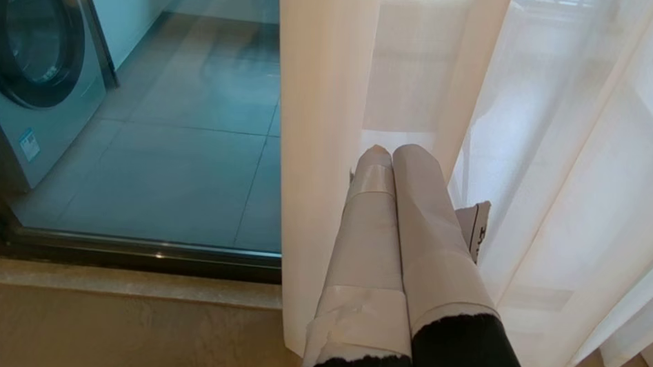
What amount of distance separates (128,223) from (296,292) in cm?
63.0

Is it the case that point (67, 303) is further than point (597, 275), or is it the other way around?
point (67, 303)

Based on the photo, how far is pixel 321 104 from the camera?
2.122 feet

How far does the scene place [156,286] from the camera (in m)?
1.33

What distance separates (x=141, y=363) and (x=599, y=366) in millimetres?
1302

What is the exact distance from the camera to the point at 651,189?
680 mm

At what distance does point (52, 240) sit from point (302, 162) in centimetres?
103.7

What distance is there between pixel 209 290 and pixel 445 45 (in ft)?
3.36

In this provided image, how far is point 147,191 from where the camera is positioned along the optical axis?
1.23 meters

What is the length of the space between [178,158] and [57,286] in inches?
23.26

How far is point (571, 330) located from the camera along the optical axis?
3.088 feet

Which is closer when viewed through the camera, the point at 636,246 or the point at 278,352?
the point at 636,246

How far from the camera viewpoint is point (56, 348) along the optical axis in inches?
48.36

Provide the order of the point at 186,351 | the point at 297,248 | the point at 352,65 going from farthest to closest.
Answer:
the point at 186,351 → the point at 297,248 → the point at 352,65

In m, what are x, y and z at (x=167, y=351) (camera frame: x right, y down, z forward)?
(-0.421, 0.451, 1.201)

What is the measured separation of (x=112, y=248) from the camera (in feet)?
4.47

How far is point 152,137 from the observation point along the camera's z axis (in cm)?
114.5

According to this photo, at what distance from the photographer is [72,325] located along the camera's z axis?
4.169ft

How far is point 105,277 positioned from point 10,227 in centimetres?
31.1

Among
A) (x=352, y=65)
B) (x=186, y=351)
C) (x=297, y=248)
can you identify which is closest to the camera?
(x=352, y=65)

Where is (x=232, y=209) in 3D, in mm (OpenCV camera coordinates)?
(-253, 73, 1228)

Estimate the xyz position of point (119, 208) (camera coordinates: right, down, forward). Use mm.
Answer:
(-572, 70, 1272)

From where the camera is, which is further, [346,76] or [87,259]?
[87,259]
